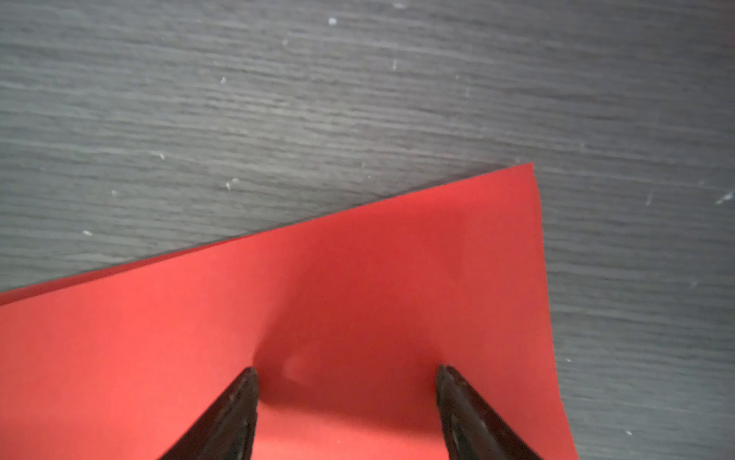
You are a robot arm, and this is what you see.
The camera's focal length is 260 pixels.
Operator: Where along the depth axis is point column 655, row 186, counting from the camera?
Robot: It's about 86 millimeters away.
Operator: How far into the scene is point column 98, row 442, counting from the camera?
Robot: It's 96 millimeters away.
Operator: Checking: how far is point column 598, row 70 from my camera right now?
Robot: Estimated at 82 millimeters.
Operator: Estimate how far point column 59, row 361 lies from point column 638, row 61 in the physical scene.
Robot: Approximately 219 millimeters.
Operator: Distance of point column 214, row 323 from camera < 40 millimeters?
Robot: no
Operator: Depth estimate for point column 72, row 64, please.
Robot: It's roughly 82 millimeters from the lens.
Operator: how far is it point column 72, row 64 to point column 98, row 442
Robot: Around 125 millimeters, point to point.
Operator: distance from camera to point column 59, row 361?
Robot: 93 millimeters or so.
